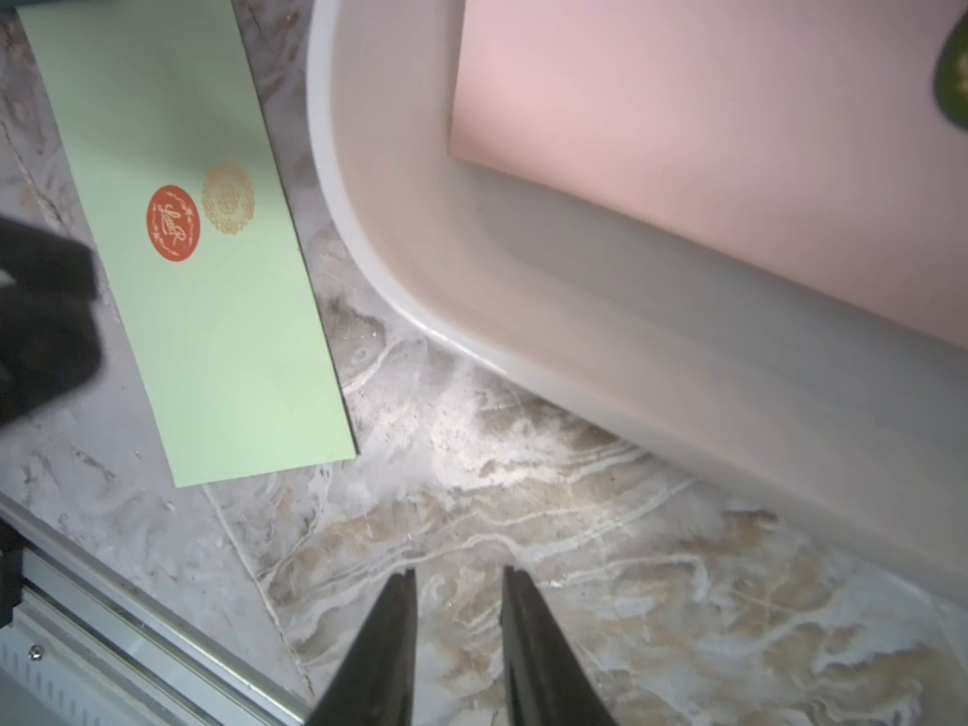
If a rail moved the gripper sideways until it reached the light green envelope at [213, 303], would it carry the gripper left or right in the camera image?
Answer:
left
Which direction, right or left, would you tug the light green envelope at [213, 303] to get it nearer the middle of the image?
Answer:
right
